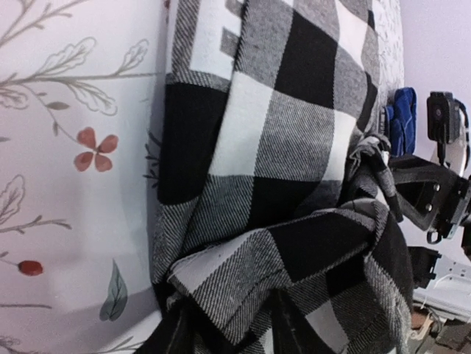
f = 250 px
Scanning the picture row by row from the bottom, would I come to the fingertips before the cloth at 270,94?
yes
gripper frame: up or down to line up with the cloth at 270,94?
up
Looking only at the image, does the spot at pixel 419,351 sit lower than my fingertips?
yes
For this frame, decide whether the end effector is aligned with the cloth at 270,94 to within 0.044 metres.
no
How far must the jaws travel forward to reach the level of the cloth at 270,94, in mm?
roughly 35 millimetres
